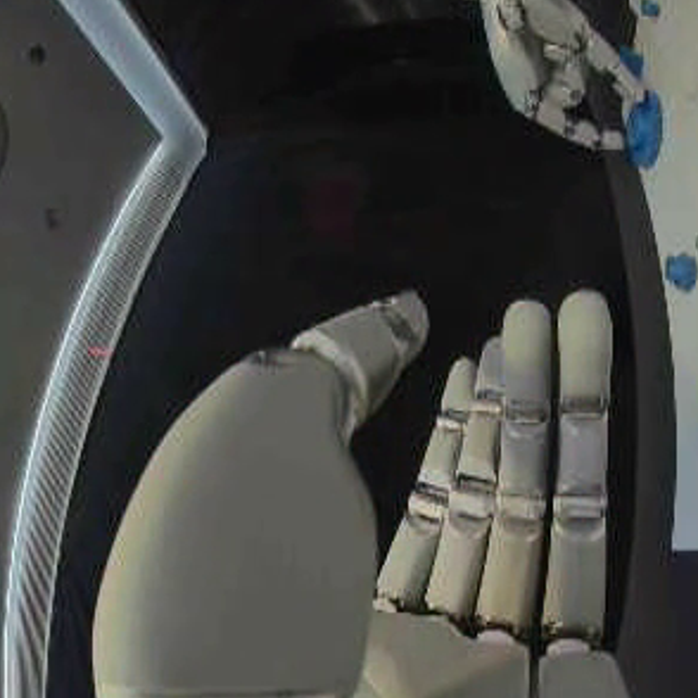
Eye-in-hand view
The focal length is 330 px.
checking depth order, the surface at 165,172 or the surface at 110,347 nearer the camera? Reply in plain English. The surface at 110,347 is closest.
Estimate, in the real 3D scene, the distance from the surface at 110,347 to the surface at 165,172. Use m. A rough figure will do. Reply in plain English. Close to 0.9 m.
From the camera's point of view, is the surface at 117,255 more than 3.2 m away? no
Quick one: depth of the surface at 96,276 (m)? A rough figure will do. Reply in plain English. Somewhere near 1.2 m.
